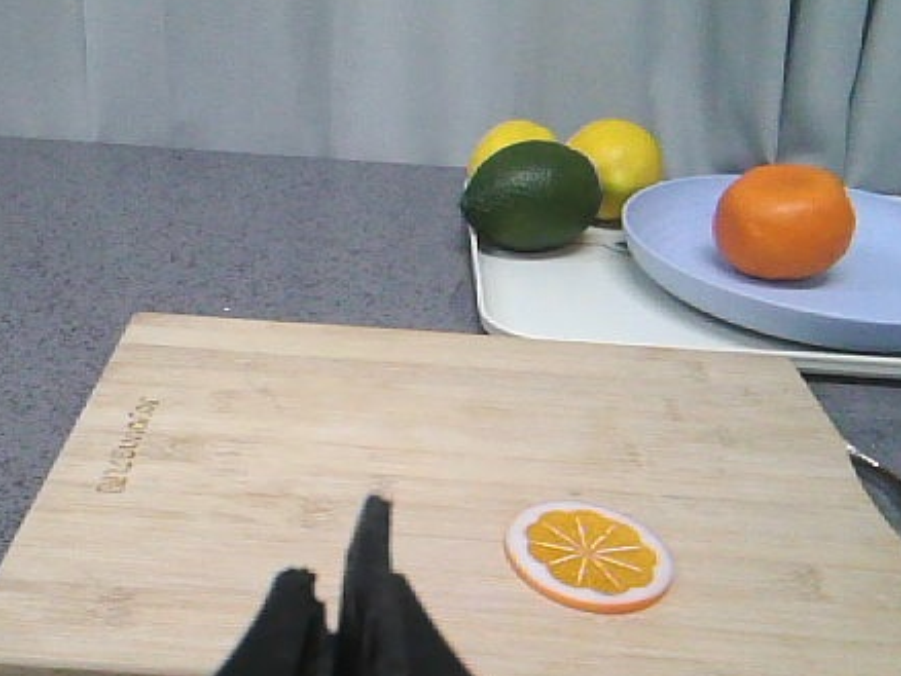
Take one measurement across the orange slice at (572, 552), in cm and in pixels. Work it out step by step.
Actual span ≈ 5.9 cm
Opposite edges: (507, 533), (672, 582)
Span in the image = sqrt((672 - 507)^2 + (582 - 533)^2) = 172 px
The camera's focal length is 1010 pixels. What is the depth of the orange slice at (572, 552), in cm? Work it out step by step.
Depth = focal length * actual span / span in the image = 1010 * 5.9 / 172 = 34.6 cm
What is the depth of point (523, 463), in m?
0.413
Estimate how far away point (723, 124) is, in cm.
77.2
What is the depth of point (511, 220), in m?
0.609
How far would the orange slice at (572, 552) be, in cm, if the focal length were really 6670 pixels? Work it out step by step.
Depth = focal length * actual span / span in the image = 6670 * 5.9 / 172 = 228.8 cm
